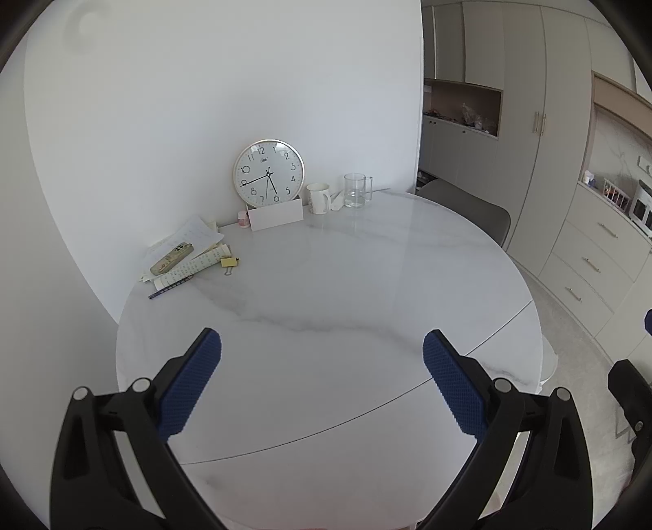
Tell me how far into the scene pixel (381, 176) sits, measured from the camera. I need it in cm. -> The camera is 106.8 centimetres from pixel (381, 176).
hey which is further back, pixel (393, 143) or pixel (106, 257) -> Pixel (393, 143) is further.
Depth reading at pixel (170, 229)? I need it in cm. -> Looks like 81.7 centimetres.
What distance is pixel (448, 373) from the camera at? I need it in cm. -> About 8.3 centimetres.
What's the distance to pixel (265, 100) from the camera position? I need it in cm. -> Maybe 69.6 centimetres.
